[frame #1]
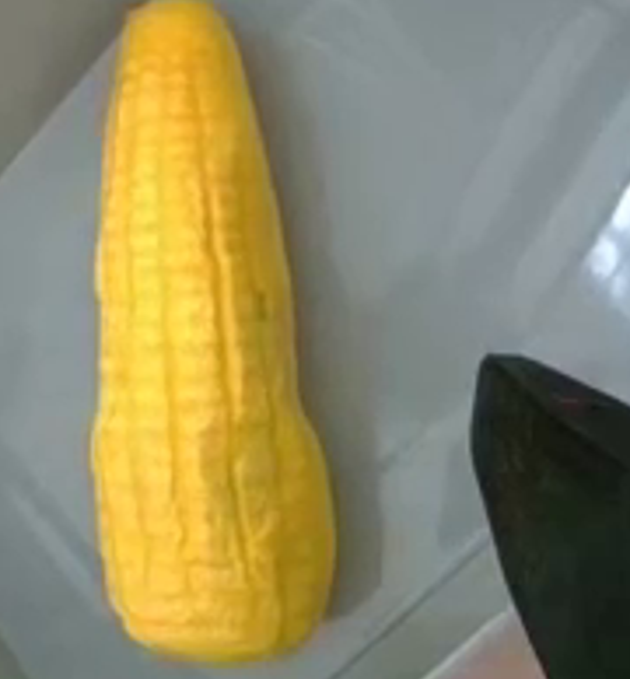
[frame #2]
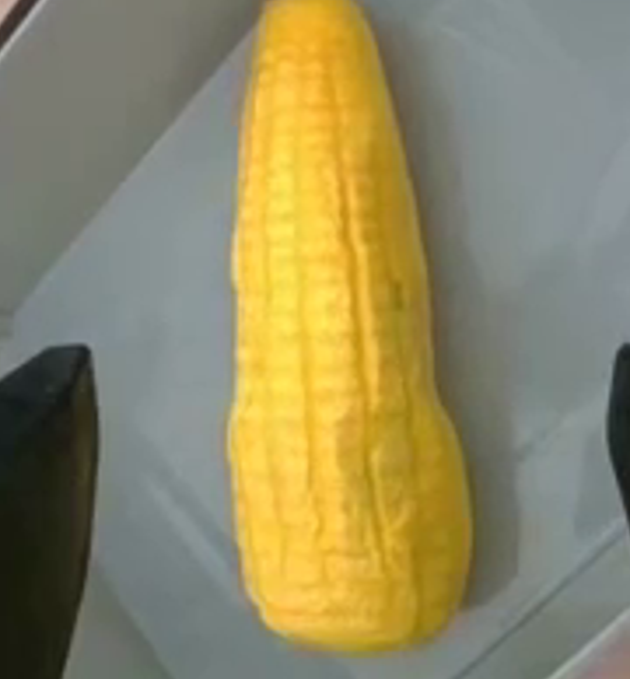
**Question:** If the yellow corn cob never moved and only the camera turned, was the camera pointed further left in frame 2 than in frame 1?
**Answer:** yes

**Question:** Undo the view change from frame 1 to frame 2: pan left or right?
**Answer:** right

